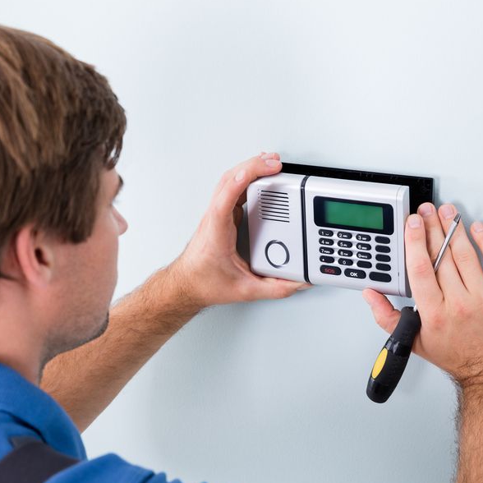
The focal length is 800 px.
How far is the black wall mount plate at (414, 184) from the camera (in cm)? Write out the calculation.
Endpoints: (281, 171), (434, 186)
Actual size ≈ 15.4 cm
Size in pixels = √((434 − 281)² + (186 − 171)²) = 154 px
Distance from the camera = focal length × actual size / size in pixels = 800 × 15.4 / 154 = 80.0 cm
